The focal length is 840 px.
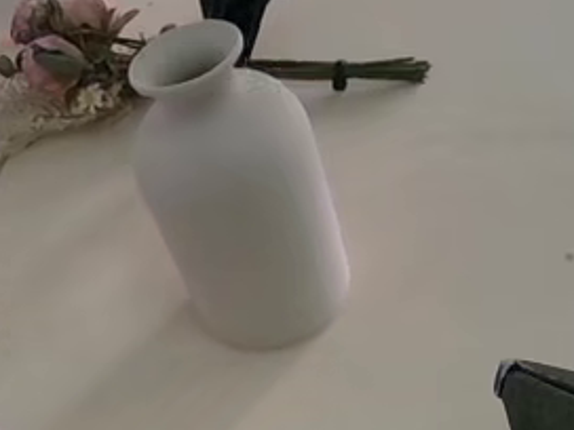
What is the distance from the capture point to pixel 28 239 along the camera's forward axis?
0.50m

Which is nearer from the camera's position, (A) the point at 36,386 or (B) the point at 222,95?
(B) the point at 222,95

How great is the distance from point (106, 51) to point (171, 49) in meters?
0.23

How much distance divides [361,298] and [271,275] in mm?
55

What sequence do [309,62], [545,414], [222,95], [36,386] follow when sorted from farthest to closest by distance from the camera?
[309,62] > [36,386] > [222,95] > [545,414]

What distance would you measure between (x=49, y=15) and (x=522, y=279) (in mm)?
349

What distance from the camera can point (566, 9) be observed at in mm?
526

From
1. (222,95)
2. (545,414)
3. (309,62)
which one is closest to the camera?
(545,414)

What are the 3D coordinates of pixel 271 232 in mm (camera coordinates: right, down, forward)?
(-7, 8, 348)

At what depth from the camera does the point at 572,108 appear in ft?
1.51

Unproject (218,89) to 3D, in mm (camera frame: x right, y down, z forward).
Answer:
(-26, -46, 318)

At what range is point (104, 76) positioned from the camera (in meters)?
0.54

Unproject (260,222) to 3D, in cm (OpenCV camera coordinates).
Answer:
(-1.1, 0.3, 34.3)

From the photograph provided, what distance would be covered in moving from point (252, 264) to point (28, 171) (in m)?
0.26

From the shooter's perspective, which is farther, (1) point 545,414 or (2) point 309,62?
(2) point 309,62

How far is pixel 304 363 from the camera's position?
1.225 ft

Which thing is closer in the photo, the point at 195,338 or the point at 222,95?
the point at 222,95

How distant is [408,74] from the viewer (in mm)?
507

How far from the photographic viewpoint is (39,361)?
41.4 cm

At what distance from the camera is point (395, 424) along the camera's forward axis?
33.9cm

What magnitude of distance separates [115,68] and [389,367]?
0.951 feet

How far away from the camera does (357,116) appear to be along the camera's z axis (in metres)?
0.50
